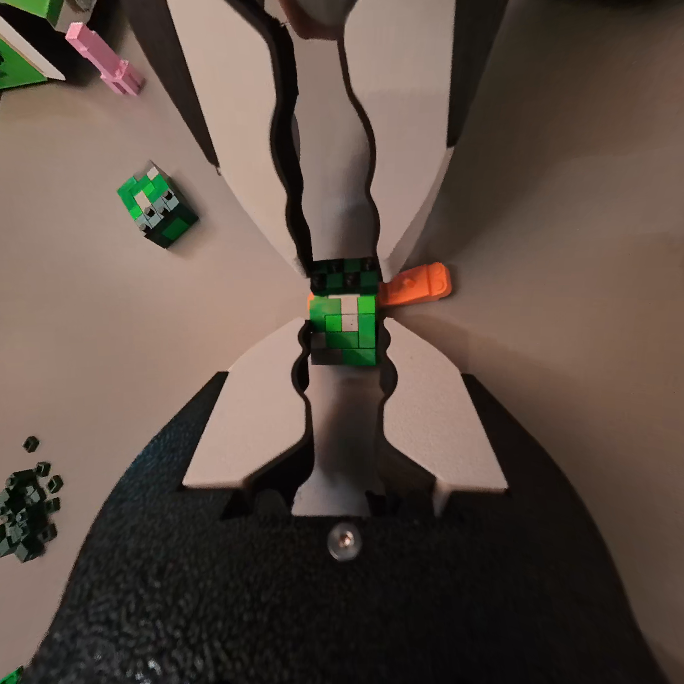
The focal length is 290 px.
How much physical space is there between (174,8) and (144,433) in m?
0.193

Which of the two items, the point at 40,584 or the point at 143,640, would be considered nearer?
the point at 143,640

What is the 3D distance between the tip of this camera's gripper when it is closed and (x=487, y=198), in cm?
9.8

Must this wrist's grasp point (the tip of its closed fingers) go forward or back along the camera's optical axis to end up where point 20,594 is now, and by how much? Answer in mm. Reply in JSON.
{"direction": "forward", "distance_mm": 36}

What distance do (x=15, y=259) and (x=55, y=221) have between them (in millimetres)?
49

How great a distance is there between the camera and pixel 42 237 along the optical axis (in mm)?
233

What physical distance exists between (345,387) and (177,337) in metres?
0.115

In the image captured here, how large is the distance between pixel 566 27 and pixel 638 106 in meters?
0.060

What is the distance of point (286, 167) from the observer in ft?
0.336

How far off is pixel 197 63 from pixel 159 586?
0.405 feet

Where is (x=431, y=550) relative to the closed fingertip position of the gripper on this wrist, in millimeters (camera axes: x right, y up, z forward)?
(14, -44, -95)

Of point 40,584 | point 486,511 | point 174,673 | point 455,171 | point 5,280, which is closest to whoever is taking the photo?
point 174,673

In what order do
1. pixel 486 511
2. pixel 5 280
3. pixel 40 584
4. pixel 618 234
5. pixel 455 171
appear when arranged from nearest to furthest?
pixel 486 511
pixel 618 234
pixel 455 171
pixel 40 584
pixel 5 280

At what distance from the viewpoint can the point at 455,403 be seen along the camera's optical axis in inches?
3.25

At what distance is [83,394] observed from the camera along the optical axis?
19.5 cm

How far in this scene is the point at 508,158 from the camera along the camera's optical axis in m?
0.148

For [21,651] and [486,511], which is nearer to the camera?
[486,511]

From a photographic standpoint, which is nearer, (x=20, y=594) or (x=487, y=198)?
(x=487, y=198)

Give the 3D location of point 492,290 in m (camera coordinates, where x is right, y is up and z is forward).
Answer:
(0.073, 0.025, 0.139)

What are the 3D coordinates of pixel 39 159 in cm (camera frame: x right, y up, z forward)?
(-26.6, 16.1, 25.2)

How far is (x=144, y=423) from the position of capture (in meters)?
0.178

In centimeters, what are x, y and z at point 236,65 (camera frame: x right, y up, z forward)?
(-3.0, 7.8, 8.1)

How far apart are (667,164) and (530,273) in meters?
0.073

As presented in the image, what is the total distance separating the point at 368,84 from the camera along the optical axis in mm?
78

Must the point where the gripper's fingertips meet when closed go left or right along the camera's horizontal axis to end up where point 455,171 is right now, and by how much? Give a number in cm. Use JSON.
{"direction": "right", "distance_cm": 6.0}

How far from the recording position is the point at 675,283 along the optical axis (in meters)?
0.121

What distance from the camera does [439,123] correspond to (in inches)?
3.21
